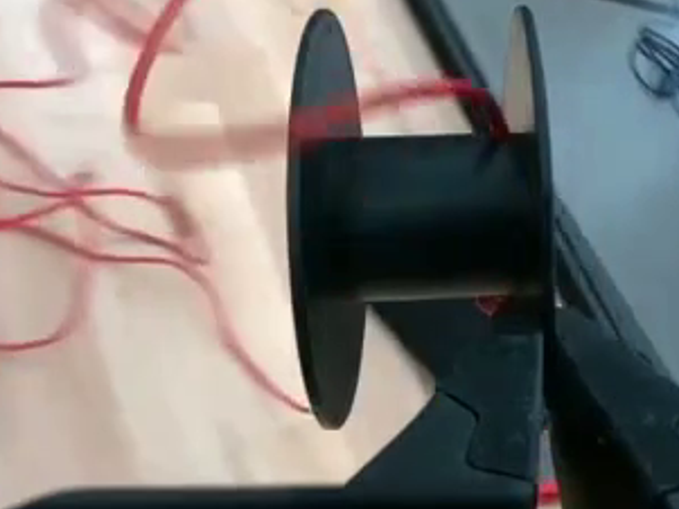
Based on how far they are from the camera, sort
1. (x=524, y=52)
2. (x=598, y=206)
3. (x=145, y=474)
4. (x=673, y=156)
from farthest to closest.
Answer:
(x=673, y=156), (x=598, y=206), (x=145, y=474), (x=524, y=52)

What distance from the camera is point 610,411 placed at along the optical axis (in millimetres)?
70

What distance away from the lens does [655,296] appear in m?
1.775

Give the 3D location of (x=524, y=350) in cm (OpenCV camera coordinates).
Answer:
(2.2, 1.1, 8.4)

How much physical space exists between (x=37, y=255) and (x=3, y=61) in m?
0.104

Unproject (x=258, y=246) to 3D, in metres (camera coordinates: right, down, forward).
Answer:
(-0.038, -0.004, 0.375)

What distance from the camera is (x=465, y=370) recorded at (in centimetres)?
8.0

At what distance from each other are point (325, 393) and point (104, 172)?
0.270m

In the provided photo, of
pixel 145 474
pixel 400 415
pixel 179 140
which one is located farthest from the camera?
pixel 179 140

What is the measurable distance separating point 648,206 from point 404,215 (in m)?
2.058

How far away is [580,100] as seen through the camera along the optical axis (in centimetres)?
209.5

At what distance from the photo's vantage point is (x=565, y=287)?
1.486ft

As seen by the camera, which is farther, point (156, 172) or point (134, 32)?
point (134, 32)

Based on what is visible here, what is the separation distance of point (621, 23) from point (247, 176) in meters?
2.509

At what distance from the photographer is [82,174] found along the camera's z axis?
1.161 ft

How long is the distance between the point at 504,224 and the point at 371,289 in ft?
0.082

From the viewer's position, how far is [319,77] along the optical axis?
0.398 feet

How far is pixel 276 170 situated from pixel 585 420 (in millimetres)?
339

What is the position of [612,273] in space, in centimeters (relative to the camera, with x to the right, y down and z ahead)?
(67.9, 5.1, 174.3)

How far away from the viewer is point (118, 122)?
1.236 feet

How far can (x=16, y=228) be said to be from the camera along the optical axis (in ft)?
1.076

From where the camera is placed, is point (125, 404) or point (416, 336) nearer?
point (125, 404)

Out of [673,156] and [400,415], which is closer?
[400,415]
